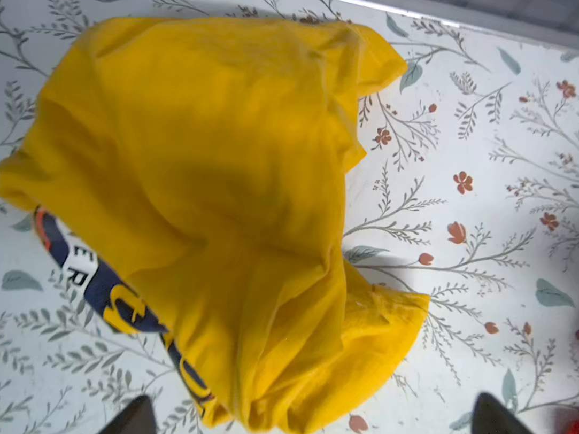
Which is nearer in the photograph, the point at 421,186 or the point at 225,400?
the point at 225,400

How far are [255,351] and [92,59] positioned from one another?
14.6 centimetres

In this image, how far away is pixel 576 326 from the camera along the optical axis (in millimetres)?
250

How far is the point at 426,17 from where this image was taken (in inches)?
12.22

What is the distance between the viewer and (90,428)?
0.21 m

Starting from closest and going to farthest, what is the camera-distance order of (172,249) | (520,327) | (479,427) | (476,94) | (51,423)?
(479,427) → (172,249) → (51,423) → (520,327) → (476,94)

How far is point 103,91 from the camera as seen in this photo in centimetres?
17.5

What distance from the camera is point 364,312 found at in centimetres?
18.8

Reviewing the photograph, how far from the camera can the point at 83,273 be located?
0.21 m

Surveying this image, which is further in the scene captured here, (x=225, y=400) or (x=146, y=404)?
(x=225, y=400)

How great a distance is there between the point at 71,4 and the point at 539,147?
15.08 inches

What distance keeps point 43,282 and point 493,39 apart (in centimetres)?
39.1

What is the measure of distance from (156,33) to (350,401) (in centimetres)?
19.6

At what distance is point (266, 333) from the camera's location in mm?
160

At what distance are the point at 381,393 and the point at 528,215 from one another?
171 millimetres

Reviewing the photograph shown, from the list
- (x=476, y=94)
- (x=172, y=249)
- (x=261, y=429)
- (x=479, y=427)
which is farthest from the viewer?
(x=476, y=94)

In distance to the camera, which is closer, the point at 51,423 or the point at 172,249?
the point at 172,249

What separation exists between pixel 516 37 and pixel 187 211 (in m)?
0.33

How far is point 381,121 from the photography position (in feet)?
0.91

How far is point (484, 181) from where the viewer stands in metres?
0.27

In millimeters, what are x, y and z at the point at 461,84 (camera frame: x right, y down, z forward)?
(147, -106, 296)

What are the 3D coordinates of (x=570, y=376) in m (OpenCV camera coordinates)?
(0.195, 0.104, 0.240)

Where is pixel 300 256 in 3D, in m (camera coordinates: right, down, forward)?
(0.006, 0.017, 0.168)
